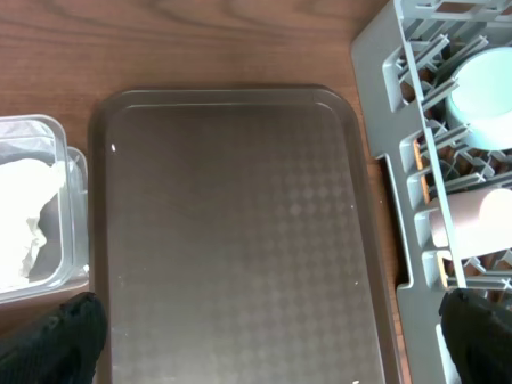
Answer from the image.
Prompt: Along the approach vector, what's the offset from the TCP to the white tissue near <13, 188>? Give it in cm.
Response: I'd say 21.9cm.

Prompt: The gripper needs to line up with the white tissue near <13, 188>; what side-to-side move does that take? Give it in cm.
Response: That's 23.0cm left.

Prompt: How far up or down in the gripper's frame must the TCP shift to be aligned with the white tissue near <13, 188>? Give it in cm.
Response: It's 7.9cm down.

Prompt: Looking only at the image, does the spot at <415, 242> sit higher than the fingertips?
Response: Yes.

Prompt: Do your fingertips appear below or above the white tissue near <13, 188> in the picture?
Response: The fingertips appear below the white tissue near <13, 188> in the picture.

